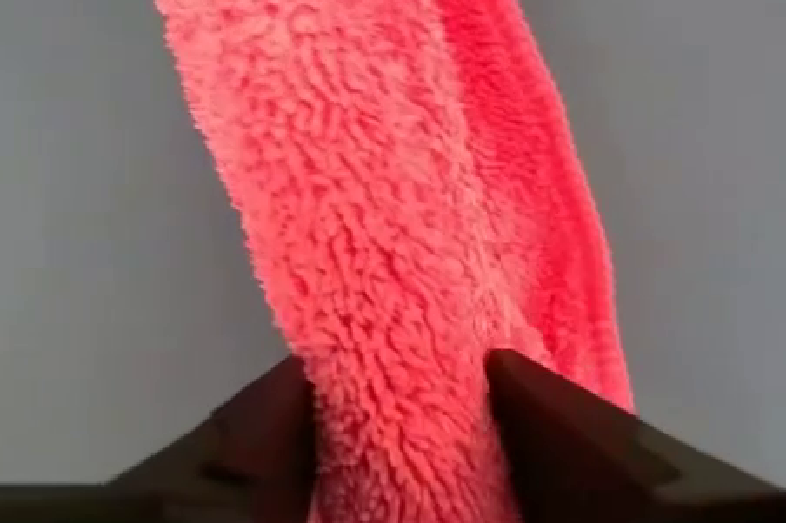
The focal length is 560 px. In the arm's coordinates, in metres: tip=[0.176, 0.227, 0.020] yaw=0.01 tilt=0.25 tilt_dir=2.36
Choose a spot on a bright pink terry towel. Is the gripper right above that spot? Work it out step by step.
Bright pink terry towel: at (373, 94)
Going straight down, the gripper lands at: (405, 371)
Error right in the picture ≈ -0.005 m
Error up in the picture ≈ 0.051 m
Picture right, in the arm's axes = (cos(yaw), sin(yaw)) = (cos(0.01), sin(0.01)) = (1.000, 0.010)
Picture up, in the arm's axes = (-sin(yaw), cos(yaw)) = (-0.010, 1.000)
Move = error right * picture right + error up * picture up = -0.005 * (1.000, 0.010) + 0.051 * (-0.010, 1.000) = (-0.006, 0.051) m
New position = tip + move = (0.176, 0.227) + (-0.006, 0.051) = (0.170, 0.278) m
Length of the move = sqrt((-0.006)^2 + 0.051^2) = 0.051 m
Lined up (within 0.02 m)? 0.051 >= 0.02, so no
